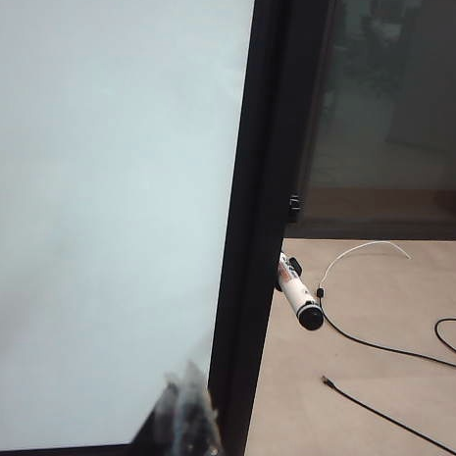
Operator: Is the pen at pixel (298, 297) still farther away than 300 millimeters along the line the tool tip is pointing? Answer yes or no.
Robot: No.
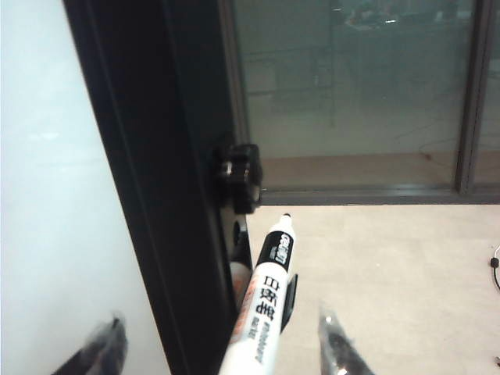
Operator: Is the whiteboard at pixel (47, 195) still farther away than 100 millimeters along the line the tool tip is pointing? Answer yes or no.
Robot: No.
